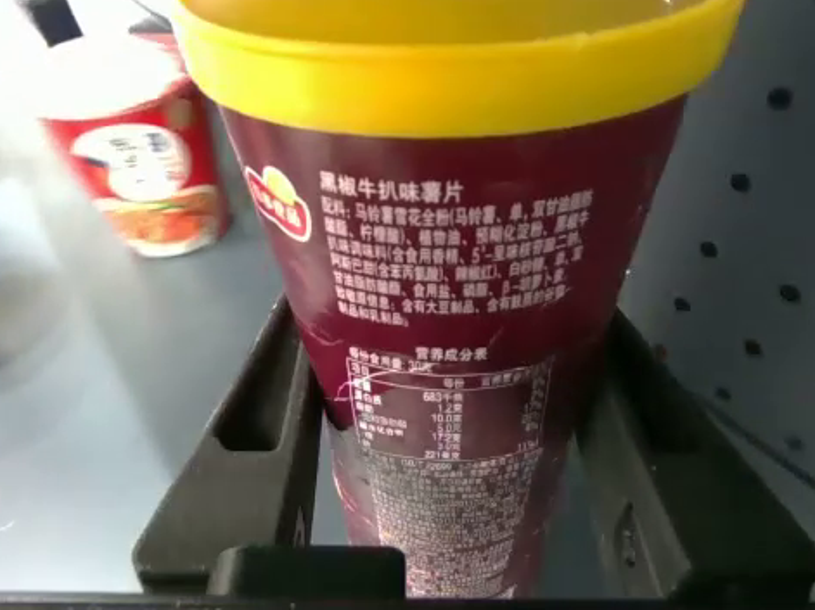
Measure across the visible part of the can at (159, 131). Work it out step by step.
Real size ~ 8.0 cm
Endpoints: (76, 173), (206, 108)
Size in the image = sqrt((206 - 76)**2 + (173 - 108)**2) = 145 px
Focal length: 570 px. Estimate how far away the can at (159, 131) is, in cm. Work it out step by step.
Depth = focal length * real size / size in the image = 570 * 8.0 / 145 = 31.4 cm
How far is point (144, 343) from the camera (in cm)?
34.8
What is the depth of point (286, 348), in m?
0.105
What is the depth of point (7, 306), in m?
0.376
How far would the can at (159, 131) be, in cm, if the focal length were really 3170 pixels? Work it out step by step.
Depth = focal length * real size / size in the image = 3170 * 8.0 / 145 = 174.9 cm
